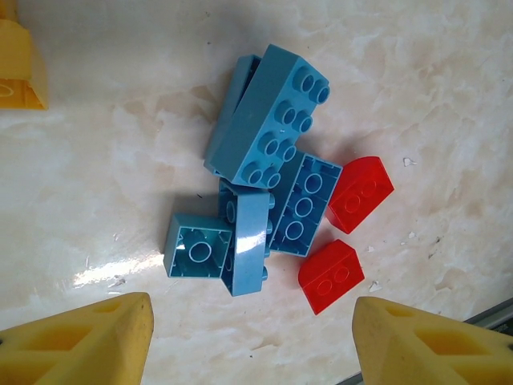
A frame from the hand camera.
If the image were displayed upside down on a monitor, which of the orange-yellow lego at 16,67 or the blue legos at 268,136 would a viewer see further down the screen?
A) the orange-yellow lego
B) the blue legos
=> A)
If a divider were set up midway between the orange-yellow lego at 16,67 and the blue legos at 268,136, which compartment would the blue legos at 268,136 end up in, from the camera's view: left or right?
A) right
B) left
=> A)
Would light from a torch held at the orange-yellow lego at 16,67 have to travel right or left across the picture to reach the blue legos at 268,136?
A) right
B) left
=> A)
